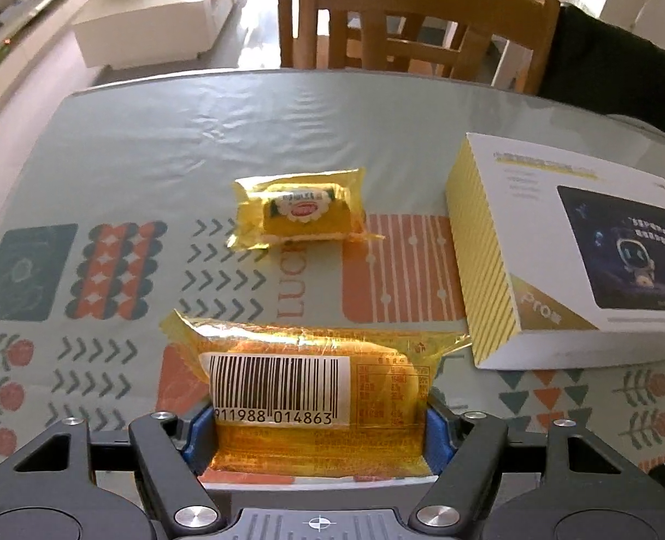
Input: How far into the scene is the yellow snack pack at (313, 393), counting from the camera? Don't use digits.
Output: Twelve centimetres.
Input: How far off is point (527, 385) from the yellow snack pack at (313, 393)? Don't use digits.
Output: Twenty-three centimetres.
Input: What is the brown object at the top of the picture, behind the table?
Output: A wooden chair
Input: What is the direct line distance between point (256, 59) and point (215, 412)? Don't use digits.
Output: One hundred ninety-six centimetres.
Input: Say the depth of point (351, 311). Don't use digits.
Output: Thirty centimetres.
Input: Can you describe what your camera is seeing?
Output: Two yellow-wrapped packages and a white and yellow box sit on a patterned tablecloth, with one of the packages between the gripper's fingers and a wooden chair behind the table.
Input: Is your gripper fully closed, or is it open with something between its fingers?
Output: Open, around a yellow package
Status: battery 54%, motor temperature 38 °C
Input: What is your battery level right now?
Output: 54%
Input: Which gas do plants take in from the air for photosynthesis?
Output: Carbon dioxide
